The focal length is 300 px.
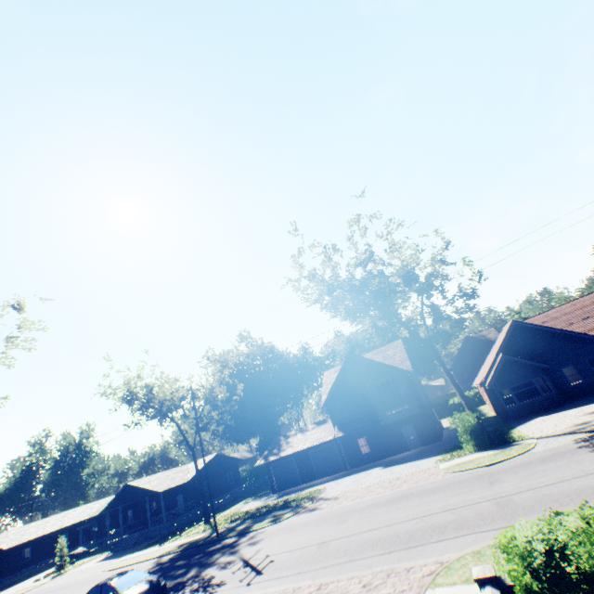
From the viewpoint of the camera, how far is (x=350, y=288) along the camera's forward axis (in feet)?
87.5

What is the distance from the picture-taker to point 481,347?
55688 mm

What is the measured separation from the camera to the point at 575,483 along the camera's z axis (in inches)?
428

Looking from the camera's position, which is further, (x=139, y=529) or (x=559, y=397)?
(x=139, y=529)

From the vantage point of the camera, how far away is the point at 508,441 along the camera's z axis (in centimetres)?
1972

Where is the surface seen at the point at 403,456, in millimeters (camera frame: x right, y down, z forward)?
(10108, 15140, 28250)

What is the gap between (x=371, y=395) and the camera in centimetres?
3167

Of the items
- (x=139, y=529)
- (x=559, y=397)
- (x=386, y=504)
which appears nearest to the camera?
(x=386, y=504)

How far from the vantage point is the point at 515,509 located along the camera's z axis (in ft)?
35.0

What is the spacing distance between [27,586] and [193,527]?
68.7 feet

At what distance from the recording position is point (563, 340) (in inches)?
1053

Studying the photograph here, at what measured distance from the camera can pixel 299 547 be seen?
14734mm

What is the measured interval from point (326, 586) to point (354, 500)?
10034 mm

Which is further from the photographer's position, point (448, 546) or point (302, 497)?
point (302, 497)

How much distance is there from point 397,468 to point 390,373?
950cm

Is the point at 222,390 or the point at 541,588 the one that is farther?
the point at 222,390

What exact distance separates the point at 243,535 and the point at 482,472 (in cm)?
1655

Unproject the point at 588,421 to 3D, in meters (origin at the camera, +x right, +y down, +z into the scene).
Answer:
(17.25, 7.38, 17.55)

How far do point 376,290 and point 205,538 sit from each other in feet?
81.4

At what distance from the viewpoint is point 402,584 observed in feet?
28.4

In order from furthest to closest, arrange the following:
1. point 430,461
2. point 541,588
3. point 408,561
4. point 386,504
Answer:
1. point 430,461
2. point 386,504
3. point 408,561
4. point 541,588

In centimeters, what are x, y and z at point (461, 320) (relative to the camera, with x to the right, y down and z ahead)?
(1291, 185, 2327)

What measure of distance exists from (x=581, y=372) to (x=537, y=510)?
22.8 metres
